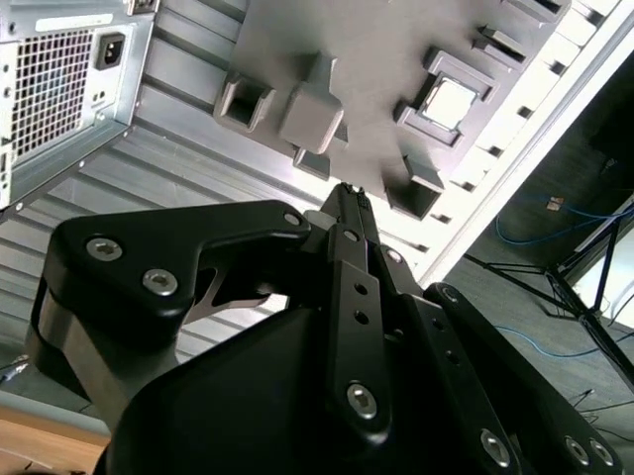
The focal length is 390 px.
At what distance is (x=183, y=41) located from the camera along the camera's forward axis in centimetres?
31.7

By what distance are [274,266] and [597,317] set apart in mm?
1290

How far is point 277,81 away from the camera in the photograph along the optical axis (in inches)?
12.78

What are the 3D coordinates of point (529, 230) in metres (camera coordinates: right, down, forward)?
(0.758, -0.018, 1.384)

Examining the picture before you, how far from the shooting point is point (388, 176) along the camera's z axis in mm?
366

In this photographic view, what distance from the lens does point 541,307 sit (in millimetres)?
1542

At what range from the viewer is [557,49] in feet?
1.020

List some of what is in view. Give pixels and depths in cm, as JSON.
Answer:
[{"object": "cpu", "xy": [448, 103], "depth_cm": 31.6}]

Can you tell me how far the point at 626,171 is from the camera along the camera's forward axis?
1.216 meters

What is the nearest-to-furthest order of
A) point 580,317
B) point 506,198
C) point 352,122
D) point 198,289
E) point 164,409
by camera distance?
point 164,409
point 198,289
point 352,122
point 506,198
point 580,317

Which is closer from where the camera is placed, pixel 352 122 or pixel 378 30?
pixel 378 30

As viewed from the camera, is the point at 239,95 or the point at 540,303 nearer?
the point at 239,95

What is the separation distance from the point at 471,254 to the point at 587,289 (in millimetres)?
387

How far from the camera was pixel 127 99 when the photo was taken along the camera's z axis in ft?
1.093

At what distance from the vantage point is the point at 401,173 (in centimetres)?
36.4

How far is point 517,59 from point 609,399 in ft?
7.181

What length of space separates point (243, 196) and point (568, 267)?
1.279 meters

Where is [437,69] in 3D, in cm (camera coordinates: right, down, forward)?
(9.5, -13.0, 30.5)
